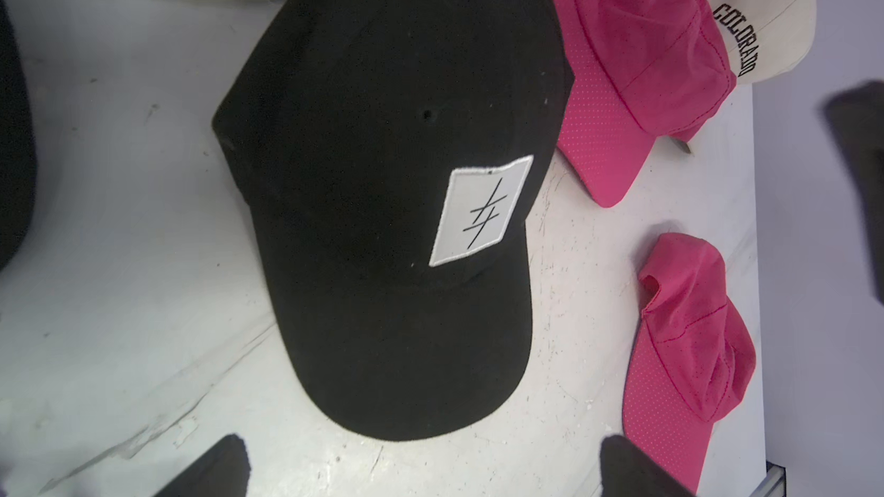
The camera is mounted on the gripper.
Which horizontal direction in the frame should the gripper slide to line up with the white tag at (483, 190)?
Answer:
right
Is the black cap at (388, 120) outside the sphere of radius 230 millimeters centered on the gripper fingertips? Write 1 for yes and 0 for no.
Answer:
0
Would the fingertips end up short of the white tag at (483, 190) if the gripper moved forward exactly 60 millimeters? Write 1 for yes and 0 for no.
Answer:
1
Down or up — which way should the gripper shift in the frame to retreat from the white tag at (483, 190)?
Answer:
down
